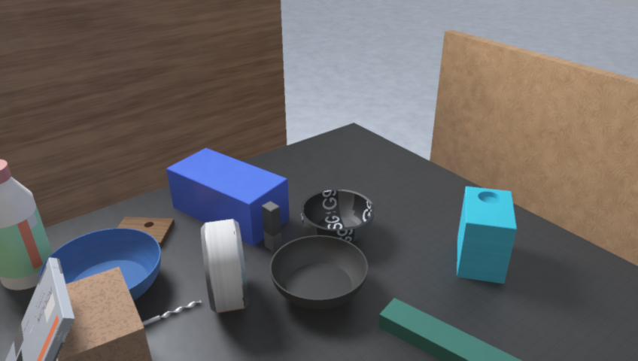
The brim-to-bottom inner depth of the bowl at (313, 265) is 2.5 cm.
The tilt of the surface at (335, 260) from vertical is 44 deg.
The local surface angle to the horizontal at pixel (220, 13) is 90 deg.
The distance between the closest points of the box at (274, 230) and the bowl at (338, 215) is 2.6 cm.
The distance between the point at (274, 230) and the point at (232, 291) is 11.9 cm.
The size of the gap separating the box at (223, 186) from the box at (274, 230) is 1.0 cm.
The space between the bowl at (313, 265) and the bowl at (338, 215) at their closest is 0.5 cm.
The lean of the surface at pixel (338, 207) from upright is 34 deg.
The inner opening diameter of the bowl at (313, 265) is 9.3 cm.
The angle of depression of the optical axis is 31 deg.
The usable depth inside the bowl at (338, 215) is 2.9 cm.
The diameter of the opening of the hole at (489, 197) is 2.4 cm.
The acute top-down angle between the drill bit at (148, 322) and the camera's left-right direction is 31 deg.
